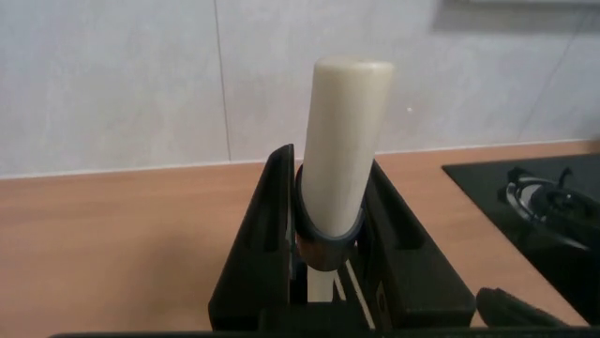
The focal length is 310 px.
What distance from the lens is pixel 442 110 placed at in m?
0.80

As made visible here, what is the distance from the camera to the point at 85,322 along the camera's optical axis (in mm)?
396

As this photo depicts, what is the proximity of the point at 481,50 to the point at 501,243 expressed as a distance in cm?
44.7

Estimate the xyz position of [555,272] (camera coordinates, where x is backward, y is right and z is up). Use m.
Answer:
(-0.543, 0.465, -0.182)

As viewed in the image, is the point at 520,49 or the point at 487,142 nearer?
the point at 520,49

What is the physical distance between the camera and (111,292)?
1.419ft

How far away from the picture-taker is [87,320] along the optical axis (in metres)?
0.40

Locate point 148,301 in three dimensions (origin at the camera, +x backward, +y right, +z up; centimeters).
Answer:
(-42.6, -21.2, -18.2)

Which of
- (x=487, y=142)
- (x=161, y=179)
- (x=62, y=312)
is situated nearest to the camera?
(x=62, y=312)

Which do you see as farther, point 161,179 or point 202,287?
point 161,179

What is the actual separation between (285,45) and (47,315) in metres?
0.58

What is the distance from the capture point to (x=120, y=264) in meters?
0.47

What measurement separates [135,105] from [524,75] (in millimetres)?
952

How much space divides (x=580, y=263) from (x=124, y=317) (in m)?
0.78

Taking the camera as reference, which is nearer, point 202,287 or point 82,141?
point 202,287

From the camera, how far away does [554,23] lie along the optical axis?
708mm

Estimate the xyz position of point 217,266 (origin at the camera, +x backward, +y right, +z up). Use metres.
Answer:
(-0.483, -0.130, -0.149)

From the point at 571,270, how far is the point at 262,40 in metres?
0.72

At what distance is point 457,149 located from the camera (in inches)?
34.76

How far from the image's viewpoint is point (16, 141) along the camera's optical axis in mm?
622

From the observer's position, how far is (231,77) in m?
0.63

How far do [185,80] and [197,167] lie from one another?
18.9cm

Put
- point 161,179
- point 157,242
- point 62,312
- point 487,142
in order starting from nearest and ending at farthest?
1. point 62,312
2. point 157,242
3. point 161,179
4. point 487,142
